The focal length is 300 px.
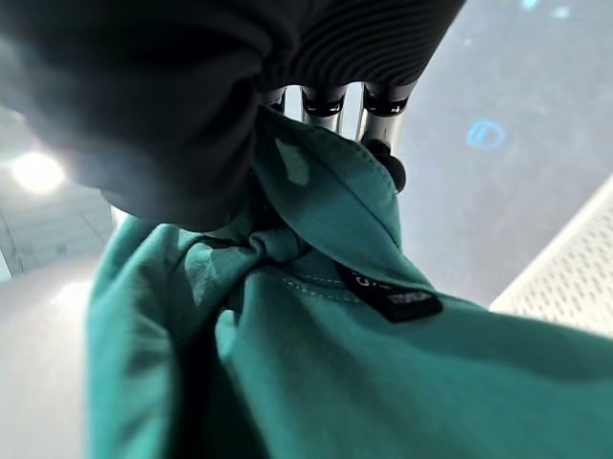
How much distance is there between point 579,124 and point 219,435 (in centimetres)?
66.4

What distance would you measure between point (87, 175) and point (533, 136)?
0.66 meters

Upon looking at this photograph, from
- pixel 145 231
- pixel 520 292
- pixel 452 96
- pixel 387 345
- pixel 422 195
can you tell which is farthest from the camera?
pixel 422 195

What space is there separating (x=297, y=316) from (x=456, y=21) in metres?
0.69

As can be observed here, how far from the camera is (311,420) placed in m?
0.07

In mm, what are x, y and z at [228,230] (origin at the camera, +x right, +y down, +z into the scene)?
(-21, -5, 102)

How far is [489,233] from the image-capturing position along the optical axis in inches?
23.62

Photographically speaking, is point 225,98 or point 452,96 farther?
point 452,96

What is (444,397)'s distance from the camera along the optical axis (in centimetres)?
7.7

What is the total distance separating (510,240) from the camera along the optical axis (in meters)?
0.58

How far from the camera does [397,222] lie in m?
0.10

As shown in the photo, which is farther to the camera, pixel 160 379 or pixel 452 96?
pixel 452 96

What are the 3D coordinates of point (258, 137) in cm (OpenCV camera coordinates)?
(-1.1, -3.6, 10.1)

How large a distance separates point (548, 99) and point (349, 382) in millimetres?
639

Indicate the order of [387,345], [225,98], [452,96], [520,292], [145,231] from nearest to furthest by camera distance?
[225,98], [387,345], [145,231], [520,292], [452,96]

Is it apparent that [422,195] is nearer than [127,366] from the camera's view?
No

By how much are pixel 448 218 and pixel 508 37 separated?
32.5 cm

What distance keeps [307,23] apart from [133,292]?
0.09 meters

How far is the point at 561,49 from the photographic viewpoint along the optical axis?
1.520 feet

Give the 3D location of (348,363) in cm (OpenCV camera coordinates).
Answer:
(1.5, 3.2, 8.1)

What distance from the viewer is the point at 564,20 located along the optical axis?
1.477 feet

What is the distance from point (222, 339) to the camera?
8.4 centimetres

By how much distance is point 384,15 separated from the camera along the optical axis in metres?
0.07
